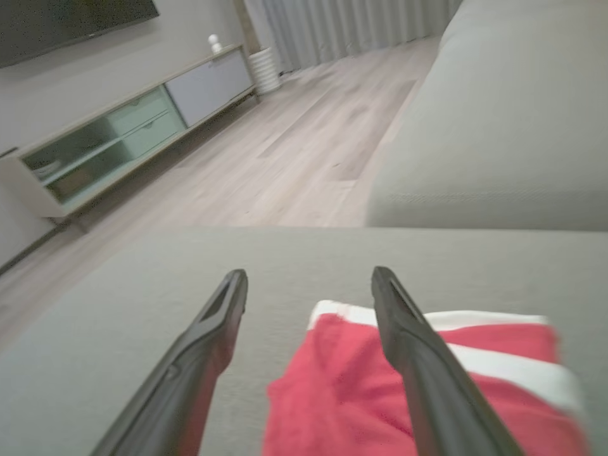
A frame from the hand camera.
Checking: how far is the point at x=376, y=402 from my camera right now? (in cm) 16.0 cm
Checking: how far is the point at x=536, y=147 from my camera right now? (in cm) 42.6 cm
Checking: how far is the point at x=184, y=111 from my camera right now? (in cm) 226.0 cm
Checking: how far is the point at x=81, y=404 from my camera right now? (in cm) 28.6 cm
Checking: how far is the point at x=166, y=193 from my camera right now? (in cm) 185.5 cm
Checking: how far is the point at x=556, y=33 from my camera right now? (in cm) 77.4 cm
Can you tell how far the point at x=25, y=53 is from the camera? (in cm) 169.1 cm
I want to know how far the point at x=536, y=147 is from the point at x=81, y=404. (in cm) 62.0 cm
